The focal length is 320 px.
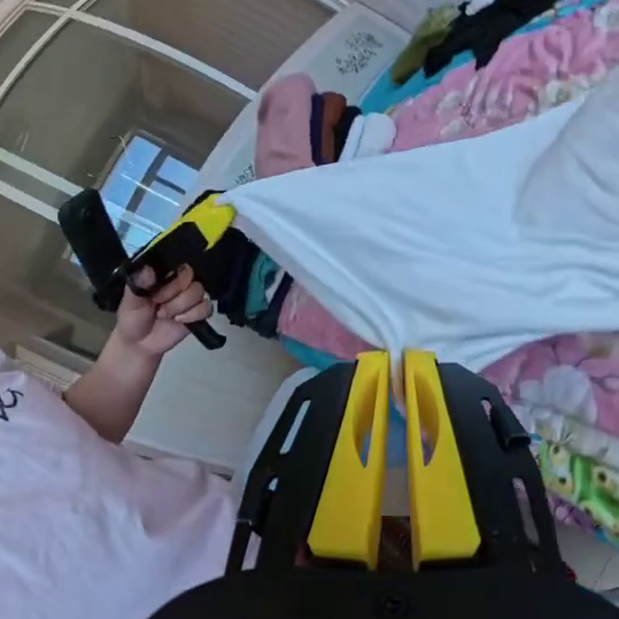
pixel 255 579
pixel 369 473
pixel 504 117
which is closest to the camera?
pixel 255 579

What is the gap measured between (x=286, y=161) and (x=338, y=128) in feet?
0.511

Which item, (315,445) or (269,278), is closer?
(315,445)

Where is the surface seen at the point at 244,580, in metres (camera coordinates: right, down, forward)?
(-0.015, 0.047, 0.045)

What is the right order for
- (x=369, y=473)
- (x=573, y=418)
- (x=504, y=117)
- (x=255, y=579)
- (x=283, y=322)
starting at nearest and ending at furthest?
(x=255, y=579), (x=369, y=473), (x=573, y=418), (x=504, y=117), (x=283, y=322)

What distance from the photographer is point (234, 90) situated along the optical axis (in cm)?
130.8

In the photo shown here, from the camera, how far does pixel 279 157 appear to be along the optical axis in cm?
63.3

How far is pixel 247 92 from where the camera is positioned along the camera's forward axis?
52.26 inches

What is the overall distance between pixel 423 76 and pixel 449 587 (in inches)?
46.97

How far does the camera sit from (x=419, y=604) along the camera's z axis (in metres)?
0.035

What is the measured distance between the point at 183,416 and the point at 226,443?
255mm

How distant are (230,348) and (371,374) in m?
1.417

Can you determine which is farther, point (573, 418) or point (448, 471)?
point (573, 418)

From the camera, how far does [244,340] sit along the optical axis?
1.465m

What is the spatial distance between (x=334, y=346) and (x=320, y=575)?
47.6cm

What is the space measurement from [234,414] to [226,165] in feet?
3.548

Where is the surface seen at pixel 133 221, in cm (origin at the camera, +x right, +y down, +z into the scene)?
(-79.9, -40.2, 136.0)

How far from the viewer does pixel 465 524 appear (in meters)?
0.051

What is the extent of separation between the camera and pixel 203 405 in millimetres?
1435

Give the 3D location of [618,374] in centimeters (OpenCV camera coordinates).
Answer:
(17.4, 3.3, 12.3)

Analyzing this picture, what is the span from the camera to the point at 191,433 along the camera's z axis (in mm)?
1427

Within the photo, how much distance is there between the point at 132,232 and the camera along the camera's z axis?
4.463ft

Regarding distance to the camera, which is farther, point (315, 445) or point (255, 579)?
point (315, 445)
